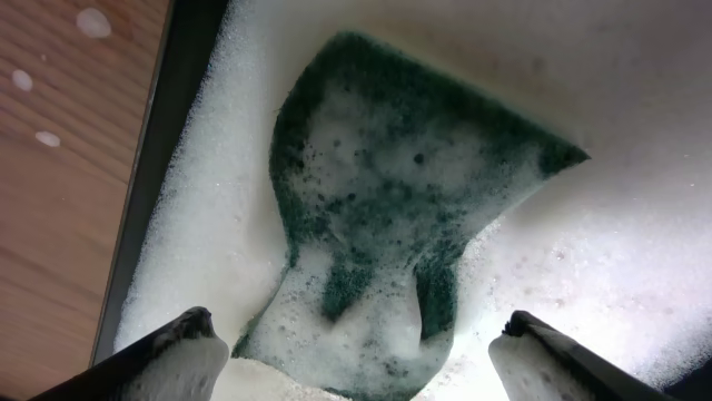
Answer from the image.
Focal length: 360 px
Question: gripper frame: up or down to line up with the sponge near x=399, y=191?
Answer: up

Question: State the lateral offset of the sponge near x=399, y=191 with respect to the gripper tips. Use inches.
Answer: 0.5 inches right

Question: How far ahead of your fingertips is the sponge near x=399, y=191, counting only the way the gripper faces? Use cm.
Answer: 2.7 centimetres

